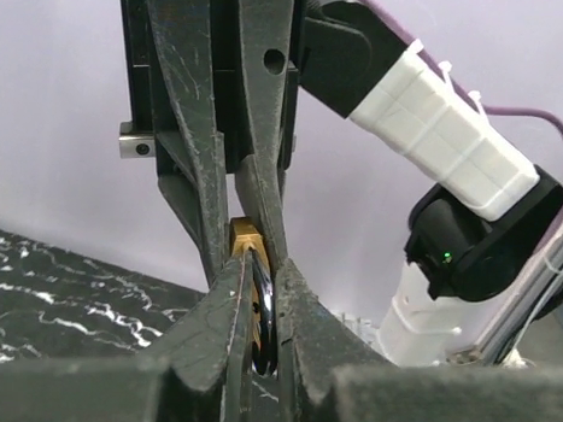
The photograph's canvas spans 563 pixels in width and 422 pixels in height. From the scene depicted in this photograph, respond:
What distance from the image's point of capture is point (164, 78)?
196 millimetres

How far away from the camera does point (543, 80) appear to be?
69.0cm

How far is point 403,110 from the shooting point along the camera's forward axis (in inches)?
13.66

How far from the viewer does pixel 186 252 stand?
872 millimetres

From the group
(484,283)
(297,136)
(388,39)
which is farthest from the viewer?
(297,136)

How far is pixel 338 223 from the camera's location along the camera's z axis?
82.9 cm

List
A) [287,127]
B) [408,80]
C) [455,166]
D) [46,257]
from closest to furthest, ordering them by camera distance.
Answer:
[287,127] → [408,80] → [455,166] → [46,257]

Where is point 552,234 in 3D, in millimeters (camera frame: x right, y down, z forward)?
(399, 35, 769)

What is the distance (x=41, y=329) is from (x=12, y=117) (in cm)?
32.4

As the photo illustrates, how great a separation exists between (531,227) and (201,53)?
0.346 m

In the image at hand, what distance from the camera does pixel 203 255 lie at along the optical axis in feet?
0.612

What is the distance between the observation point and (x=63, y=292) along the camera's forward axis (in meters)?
0.768

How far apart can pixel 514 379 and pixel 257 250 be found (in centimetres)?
13.6

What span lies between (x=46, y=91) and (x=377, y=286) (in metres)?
0.607

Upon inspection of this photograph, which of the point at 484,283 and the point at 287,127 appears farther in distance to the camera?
the point at 484,283

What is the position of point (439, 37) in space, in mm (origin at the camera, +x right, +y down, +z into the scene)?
(205, -225, 675)

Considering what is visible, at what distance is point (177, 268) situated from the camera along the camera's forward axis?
0.874 metres

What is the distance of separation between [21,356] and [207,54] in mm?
618

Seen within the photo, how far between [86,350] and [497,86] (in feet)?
2.158

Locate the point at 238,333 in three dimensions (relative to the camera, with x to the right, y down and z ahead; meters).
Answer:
(-0.008, 0.022, 0.095)

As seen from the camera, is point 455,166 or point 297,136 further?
point 297,136

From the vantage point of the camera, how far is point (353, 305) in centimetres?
91.2
